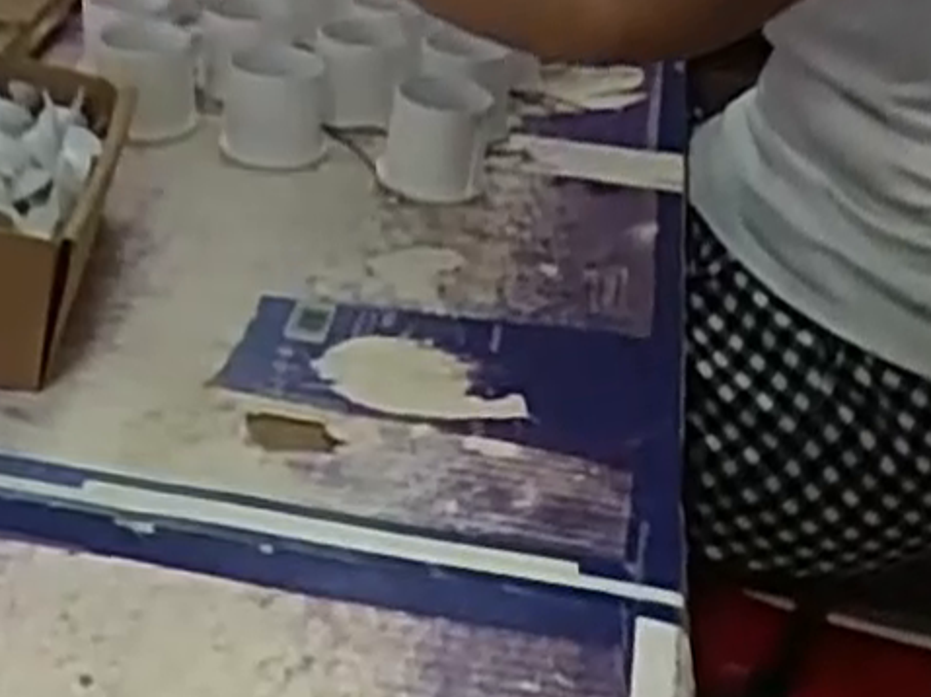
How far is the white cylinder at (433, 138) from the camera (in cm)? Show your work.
Edges: (433, 73), (433, 204)
Real span ≈ 6.9 cm
Span in the image = 204 - 73 = 131 px
Focal length ≈ 1430 px
Distance from the camera = focal length · real span / span in the image = 1430 · 6.9 / 131 = 75.3 cm
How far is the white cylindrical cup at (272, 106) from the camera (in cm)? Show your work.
Edges: (271, 41), (271, 169)
Real span ≈ 6.9 cm
Span in the image = 169 - 41 = 128 px
Distance from the camera = focal length · real span / span in the image = 1430 · 6.9 / 128 = 77.1 cm
